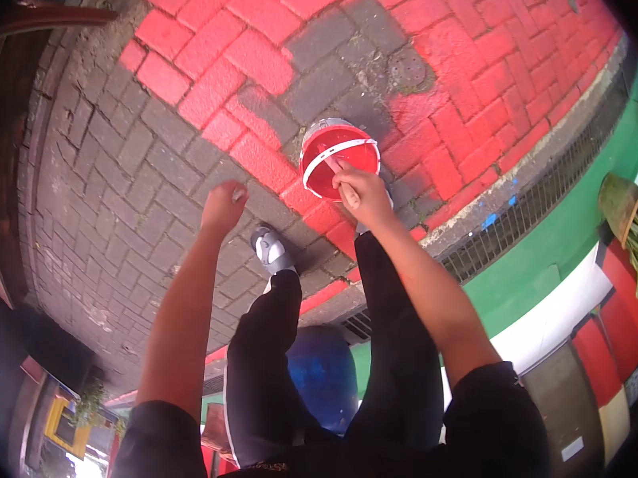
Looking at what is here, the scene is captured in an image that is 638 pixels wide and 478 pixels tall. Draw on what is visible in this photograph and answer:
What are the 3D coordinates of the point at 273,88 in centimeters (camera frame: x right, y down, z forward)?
(-11.6, -39.8, 54.9)

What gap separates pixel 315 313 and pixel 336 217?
0.522m

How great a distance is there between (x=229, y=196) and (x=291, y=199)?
33.6 centimetres

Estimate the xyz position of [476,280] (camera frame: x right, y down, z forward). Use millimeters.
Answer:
(828, 217, 1083)

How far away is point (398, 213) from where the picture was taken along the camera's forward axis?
0.818 meters

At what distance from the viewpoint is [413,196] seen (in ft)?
2.600

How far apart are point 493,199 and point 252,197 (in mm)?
939

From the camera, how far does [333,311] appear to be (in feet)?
3.666

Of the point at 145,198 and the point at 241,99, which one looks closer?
the point at 241,99

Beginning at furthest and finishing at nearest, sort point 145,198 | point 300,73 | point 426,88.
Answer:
point 145,198 → point 426,88 → point 300,73

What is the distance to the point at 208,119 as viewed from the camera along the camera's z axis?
577 millimetres

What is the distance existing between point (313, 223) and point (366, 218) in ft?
1.399

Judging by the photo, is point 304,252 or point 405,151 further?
point 304,252

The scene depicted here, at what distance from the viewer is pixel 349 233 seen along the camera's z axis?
0.876m

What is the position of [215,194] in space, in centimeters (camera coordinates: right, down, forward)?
(-19.4, -8.4, 43.0)

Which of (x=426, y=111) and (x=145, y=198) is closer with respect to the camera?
(x=426, y=111)

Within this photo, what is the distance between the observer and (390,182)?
75.1 centimetres

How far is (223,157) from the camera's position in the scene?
2.180ft

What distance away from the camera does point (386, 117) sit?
62.7 cm

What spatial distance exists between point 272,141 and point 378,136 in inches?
12.11

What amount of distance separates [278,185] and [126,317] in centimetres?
134.9

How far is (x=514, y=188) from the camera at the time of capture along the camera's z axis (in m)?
0.781

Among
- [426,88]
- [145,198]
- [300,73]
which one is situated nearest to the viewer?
[300,73]
